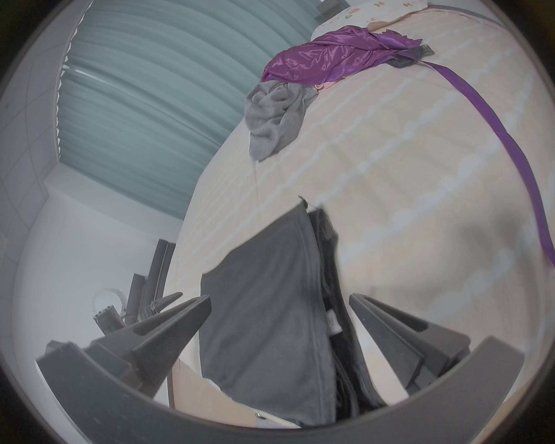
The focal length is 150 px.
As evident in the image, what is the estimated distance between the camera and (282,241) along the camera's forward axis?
0.601ft

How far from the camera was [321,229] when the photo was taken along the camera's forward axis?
153 mm

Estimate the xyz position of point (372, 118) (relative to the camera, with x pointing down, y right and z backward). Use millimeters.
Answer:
(-140, 129, -160)

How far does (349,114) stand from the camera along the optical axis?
19.6 cm

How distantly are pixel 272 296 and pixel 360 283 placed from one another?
0.307 ft

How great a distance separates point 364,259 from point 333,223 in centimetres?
5.2

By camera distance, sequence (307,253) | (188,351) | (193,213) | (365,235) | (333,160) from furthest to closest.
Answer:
1. (193,213)
2. (188,351)
3. (333,160)
4. (307,253)
5. (365,235)

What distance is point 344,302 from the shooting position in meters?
0.117

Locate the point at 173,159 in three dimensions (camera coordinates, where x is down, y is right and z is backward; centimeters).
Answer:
(-76.0, -125.0, -153.6)

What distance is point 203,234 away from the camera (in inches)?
19.96

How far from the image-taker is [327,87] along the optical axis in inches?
10.95

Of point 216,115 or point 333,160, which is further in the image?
point 216,115

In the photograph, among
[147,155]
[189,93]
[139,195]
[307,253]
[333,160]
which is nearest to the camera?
[307,253]

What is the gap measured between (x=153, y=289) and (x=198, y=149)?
6.494 ft

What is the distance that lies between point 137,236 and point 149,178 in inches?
39.29

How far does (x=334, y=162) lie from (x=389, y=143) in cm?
7.3

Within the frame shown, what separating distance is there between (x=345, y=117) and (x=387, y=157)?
0.118m

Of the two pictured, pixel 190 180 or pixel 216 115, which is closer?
pixel 216 115

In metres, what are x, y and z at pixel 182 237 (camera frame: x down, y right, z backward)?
(0.096, -0.594, -0.851)

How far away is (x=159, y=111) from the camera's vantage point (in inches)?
41.75

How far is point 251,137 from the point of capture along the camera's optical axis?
363 mm

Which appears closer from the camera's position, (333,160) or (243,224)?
(333,160)

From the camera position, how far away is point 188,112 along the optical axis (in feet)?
3.783
